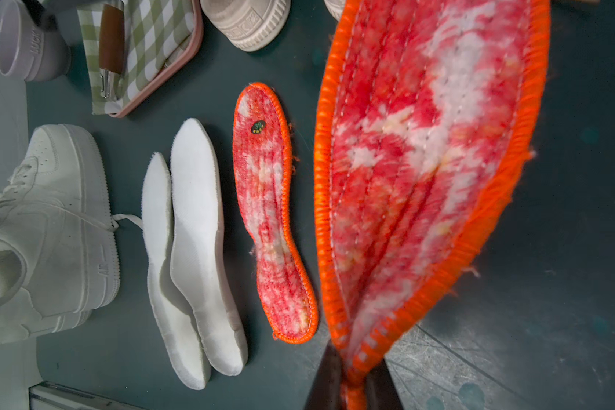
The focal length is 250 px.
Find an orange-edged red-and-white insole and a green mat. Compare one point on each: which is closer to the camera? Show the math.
Orange-edged red-and-white insole: pixel (426, 151), depth ≈ 9.2 cm
Green mat: pixel (599, 188), depth ≈ 14.2 cm
Comparison: 9.2 < 14.2
Answer: orange-edged red-and-white insole
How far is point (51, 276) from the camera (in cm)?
32.2
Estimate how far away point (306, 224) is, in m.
0.229
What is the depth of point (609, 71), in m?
0.142
